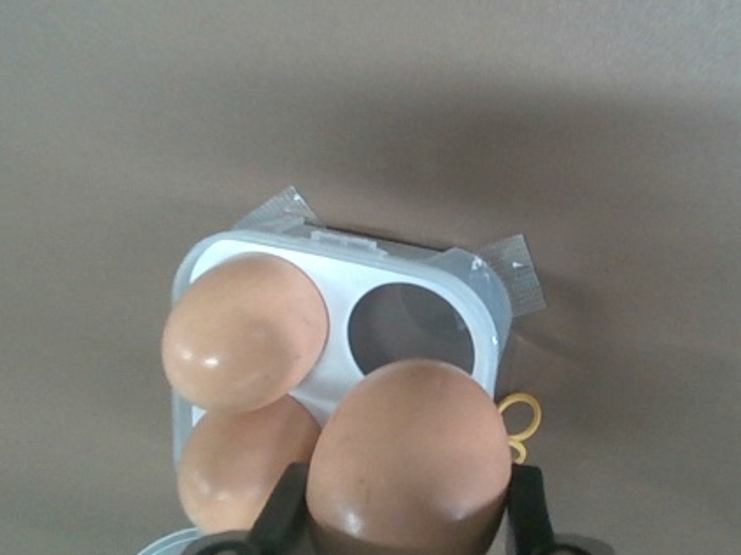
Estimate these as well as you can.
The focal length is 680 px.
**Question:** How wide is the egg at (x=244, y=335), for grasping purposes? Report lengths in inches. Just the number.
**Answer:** 1.8

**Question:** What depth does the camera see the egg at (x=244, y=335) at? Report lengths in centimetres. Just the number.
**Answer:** 17.4

